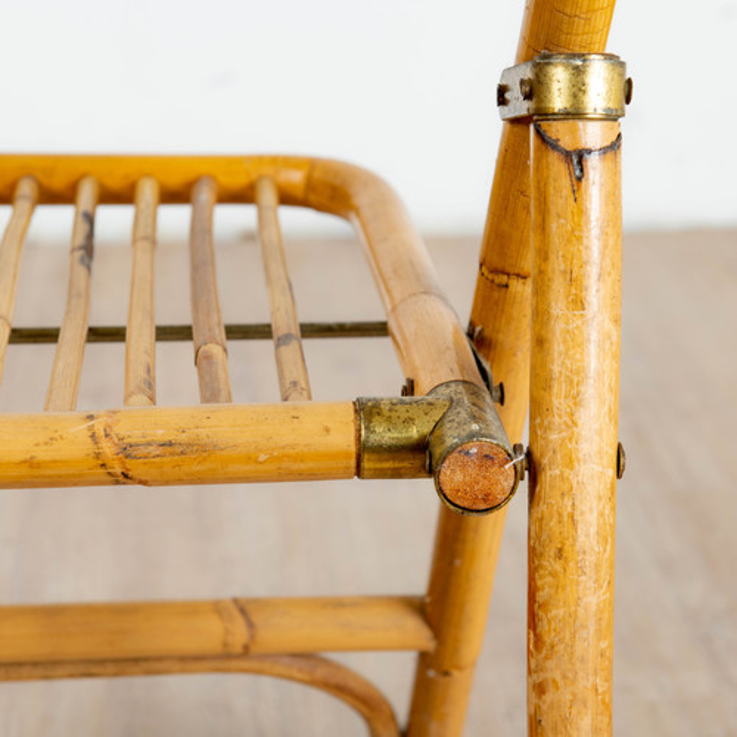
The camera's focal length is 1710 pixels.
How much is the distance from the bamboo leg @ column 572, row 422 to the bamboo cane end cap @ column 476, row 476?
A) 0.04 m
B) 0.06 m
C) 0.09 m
A

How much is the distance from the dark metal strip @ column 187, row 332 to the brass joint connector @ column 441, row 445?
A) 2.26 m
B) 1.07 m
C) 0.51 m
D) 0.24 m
D

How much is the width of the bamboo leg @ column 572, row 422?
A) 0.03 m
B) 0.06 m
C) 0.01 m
A

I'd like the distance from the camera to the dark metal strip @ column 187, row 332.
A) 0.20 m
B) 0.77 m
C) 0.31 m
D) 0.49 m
B

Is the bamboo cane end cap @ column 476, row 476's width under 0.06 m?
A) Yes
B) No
A

